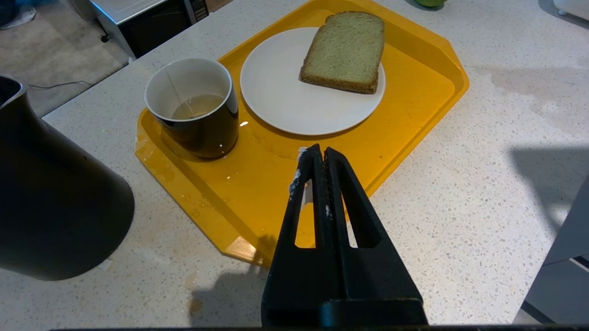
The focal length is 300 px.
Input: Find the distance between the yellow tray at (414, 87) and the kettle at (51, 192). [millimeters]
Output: About 437 mm
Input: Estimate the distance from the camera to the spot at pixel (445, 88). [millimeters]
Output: About 431 mm
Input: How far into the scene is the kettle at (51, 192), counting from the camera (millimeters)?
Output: About 242 mm
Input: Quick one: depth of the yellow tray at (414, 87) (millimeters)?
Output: About 433 mm
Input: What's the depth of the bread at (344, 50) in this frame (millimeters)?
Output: About 423 mm
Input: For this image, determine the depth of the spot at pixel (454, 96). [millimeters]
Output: About 410 mm
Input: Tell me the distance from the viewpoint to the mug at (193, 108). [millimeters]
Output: About 360 mm
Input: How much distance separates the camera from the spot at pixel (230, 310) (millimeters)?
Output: About 293 mm
